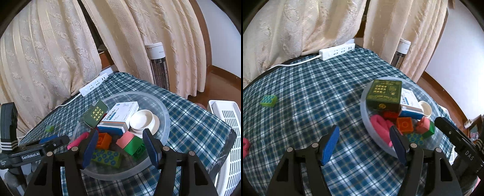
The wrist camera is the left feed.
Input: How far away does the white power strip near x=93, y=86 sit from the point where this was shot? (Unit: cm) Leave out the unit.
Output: 48.3
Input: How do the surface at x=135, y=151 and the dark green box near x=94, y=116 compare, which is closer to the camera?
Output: surface at x=135, y=151
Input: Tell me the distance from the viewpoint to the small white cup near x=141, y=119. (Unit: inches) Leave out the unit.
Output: 7.5
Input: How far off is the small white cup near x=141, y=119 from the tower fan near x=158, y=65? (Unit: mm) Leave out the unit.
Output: 478
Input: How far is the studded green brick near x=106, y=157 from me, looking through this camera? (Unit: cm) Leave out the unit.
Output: 15.0
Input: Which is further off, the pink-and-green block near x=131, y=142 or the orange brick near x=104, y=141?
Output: orange brick
